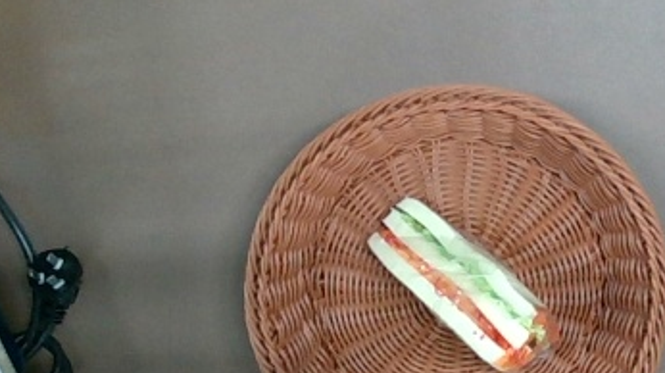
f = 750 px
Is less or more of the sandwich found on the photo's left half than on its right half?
less
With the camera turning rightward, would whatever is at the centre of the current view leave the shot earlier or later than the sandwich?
earlier
